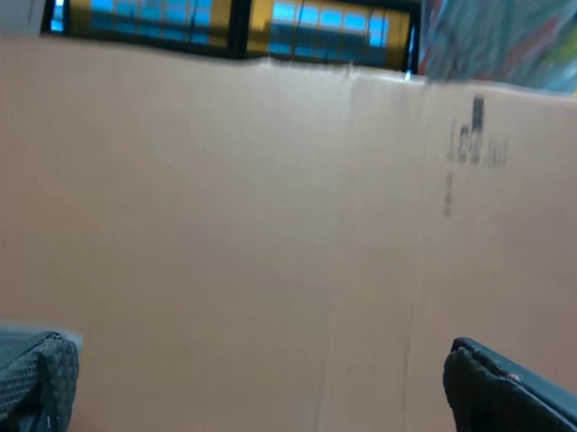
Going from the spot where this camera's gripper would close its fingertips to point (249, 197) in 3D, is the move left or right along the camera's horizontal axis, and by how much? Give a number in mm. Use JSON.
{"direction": "left", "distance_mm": 60}

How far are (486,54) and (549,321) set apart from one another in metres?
1.360

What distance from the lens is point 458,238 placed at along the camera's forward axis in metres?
0.707

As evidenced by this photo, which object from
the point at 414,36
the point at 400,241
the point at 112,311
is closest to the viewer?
the point at 112,311

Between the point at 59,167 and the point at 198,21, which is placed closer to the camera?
the point at 59,167

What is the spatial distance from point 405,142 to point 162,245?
1.505 feet

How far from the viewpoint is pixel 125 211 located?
646 mm

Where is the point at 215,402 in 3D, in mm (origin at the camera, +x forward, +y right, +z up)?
(641, -122, -312)

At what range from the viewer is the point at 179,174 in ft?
2.162

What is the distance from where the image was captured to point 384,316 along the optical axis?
0.684 m

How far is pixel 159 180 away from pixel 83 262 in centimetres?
18.8

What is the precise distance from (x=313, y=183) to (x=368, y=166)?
4.00 inches

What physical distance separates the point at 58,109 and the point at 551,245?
2.953 feet

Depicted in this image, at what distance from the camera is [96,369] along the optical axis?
625 mm

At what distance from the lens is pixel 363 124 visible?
2.286 ft

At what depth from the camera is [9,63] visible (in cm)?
64.0

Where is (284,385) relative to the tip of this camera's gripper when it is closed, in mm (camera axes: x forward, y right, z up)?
(561, 0, -252)

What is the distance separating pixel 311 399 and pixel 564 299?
1.580 feet

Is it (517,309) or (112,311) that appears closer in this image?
(112,311)

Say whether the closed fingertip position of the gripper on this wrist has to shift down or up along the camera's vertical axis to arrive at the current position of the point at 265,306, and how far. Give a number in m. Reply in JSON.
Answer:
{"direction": "down", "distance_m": 0.120}

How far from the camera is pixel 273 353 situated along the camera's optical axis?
0.658 metres

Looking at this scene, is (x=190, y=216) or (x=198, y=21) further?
(x=198, y=21)

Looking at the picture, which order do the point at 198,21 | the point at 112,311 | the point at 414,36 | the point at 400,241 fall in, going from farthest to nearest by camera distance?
the point at 414,36
the point at 198,21
the point at 400,241
the point at 112,311

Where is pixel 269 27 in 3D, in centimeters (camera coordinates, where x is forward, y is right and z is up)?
(177.8, -8.8, 86.5)

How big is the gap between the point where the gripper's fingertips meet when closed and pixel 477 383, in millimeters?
49

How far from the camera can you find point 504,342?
0.710 m

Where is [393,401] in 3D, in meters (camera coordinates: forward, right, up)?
(0.676, 0.177, -0.316)
